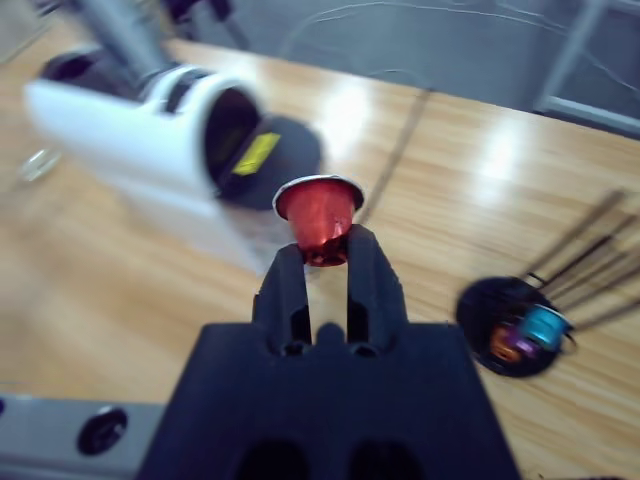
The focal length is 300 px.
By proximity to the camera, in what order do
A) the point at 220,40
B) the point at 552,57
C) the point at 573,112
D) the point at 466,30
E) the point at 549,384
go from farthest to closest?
the point at 220,40 → the point at 466,30 → the point at 552,57 → the point at 573,112 → the point at 549,384

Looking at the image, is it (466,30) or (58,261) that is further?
(466,30)

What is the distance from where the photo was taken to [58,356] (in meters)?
0.36

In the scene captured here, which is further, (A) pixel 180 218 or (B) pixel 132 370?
(B) pixel 132 370

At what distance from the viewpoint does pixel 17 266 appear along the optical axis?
420 millimetres

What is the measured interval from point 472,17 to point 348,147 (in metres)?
2.35

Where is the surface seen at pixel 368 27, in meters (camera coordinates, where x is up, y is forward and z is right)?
(1.568, 2.039, 0.277)

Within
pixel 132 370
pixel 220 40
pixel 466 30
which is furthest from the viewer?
pixel 220 40

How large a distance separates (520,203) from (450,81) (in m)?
1.69

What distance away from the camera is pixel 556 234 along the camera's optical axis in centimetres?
37.5

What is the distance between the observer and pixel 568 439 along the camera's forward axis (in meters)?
0.28

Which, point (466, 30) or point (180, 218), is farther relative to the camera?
point (466, 30)

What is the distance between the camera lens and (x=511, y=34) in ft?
6.24

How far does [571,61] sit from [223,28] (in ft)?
7.26

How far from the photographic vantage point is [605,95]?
1.59m

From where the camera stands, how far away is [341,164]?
45.6 cm

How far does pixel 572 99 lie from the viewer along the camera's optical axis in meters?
1.58

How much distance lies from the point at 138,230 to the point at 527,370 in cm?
52.1

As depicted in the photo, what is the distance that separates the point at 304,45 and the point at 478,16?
48.28 inches

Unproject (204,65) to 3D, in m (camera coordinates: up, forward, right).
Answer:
(0.388, 0.606, -0.254)

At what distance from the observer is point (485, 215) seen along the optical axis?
39.5 cm

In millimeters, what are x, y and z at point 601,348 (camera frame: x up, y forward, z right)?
(-101, 311, 293)

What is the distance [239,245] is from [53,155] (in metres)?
0.49
